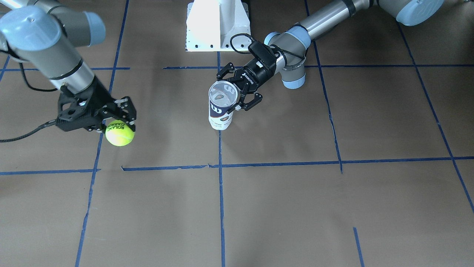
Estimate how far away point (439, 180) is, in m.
0.850
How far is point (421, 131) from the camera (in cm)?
91.9
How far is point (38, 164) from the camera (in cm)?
81.2
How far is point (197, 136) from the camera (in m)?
0.873
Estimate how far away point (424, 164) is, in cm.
86.7
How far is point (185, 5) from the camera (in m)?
1.119
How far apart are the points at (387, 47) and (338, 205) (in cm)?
72.2
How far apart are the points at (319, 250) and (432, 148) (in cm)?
55.0
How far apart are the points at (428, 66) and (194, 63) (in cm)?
95.9
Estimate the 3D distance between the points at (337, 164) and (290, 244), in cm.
30.3
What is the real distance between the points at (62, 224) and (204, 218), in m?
0.412
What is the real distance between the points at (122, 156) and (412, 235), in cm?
93.9
